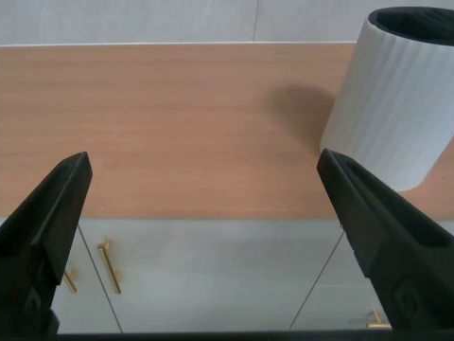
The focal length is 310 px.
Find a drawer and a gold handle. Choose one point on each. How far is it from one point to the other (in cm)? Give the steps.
Drawer: pixel (218, 274), depth ≈ 55.6 cm
Gold handle: pixel (103, 246), depth ≈ 46.9 cm
Offset across the image ≈ 19.8 cm
Depth offset = 55.6 - 46.9 = 8.7 cm
Total distance = sqrt(offset across the image^2 + depth offset^2) = sqrt(19.8^2 + 8.7^2) = 21.6 cm
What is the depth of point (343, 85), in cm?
40.3
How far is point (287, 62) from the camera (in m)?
0.77
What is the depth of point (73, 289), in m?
0.59
